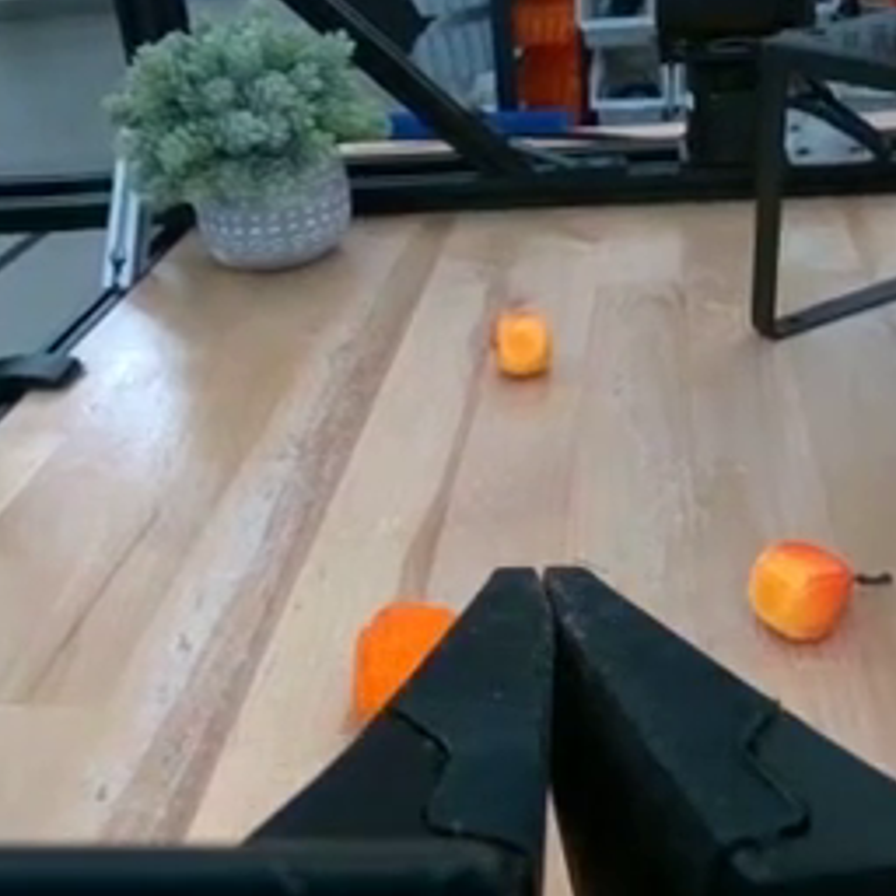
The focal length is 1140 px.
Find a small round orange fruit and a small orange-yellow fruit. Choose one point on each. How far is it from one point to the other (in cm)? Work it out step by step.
Small round orange fruit: pixel (526, 337), depth ≈ 52.0 cm
Small orange-yellow fruit: pixel (806, 582), depth ≈ 33.9 cm
Offset across the image ≈ 11.0 cm
Depth offset = 52.0 − 33.9 = 18.1 cm
Straight-line distance = √(offset across the image² + depth offset²) = √(11.0² + 18.1²) = 21.2 cm
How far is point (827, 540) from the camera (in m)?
0.393
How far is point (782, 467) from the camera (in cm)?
43.5
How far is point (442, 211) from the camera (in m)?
0.747
